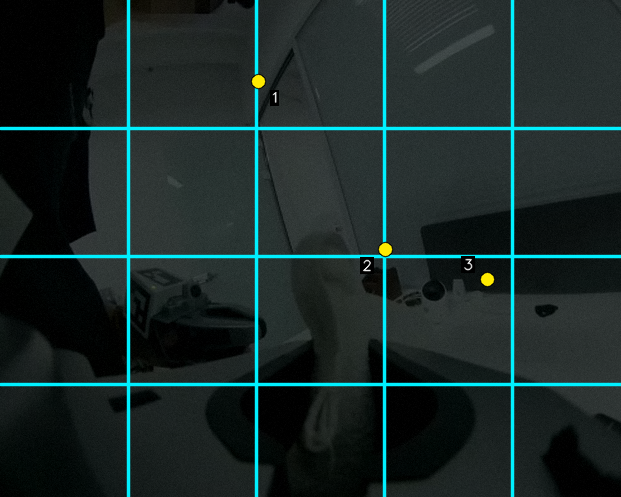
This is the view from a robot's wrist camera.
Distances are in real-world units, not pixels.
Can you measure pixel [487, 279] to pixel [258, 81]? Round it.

About 2.16 metres.

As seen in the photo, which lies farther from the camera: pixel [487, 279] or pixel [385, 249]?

Pixel [385, 249].

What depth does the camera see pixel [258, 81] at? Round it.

About 1.41 metres.

